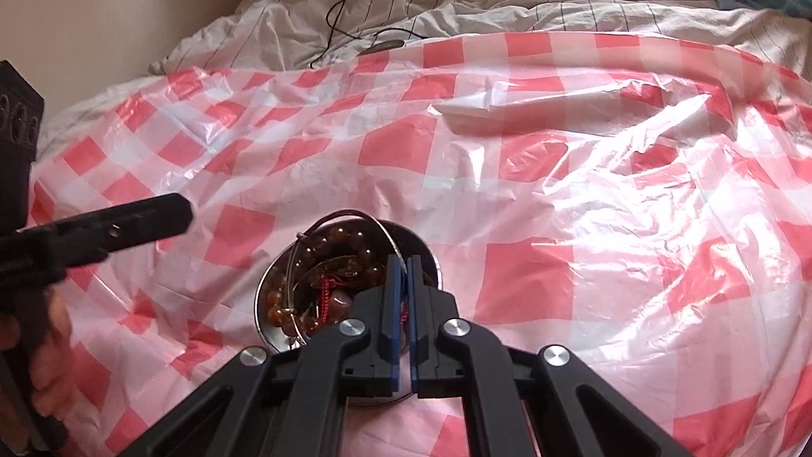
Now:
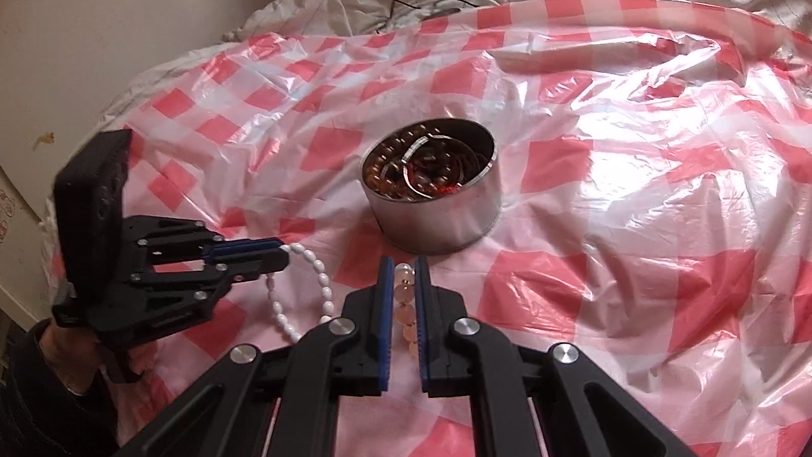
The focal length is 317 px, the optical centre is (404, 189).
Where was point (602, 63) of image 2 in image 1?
[578, 119]
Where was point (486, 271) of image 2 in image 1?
[427, 453]
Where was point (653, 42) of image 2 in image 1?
[638, 91]
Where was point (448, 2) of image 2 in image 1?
[391, 32]
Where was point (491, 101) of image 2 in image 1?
[436, 178]
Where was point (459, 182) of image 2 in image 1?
hidden
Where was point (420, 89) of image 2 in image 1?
[345, 159]
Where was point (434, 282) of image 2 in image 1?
[361, 453]
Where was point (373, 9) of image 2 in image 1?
[310, 38]
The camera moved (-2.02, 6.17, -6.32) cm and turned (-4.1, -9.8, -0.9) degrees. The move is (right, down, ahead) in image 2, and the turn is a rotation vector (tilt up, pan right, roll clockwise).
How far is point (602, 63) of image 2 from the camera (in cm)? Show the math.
Same point in image 1: (578, 119)
Lens distortion: too large to triangulate
Depth by eye: about 27.5 cm
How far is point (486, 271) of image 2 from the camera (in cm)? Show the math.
Same point in image 1: (427, 453)
Lens distortion: too large to triangulate
Depth by eye: about 17.4 cm
